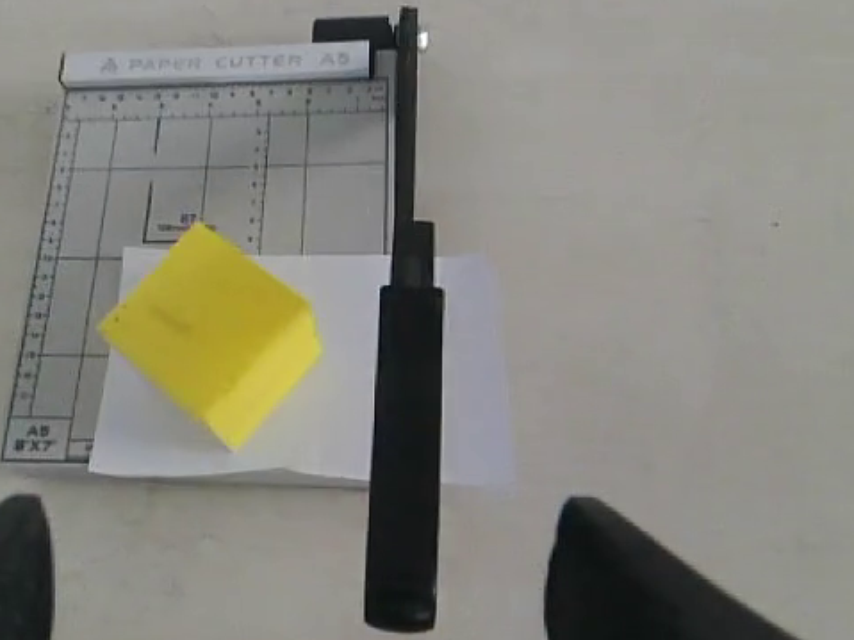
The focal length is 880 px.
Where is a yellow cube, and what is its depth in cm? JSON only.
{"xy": [211, 325], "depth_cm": 34.2}
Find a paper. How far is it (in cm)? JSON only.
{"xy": [318, 435], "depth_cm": 38.1}
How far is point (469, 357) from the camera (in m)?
0.383
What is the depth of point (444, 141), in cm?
47.2
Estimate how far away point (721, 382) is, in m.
0.405
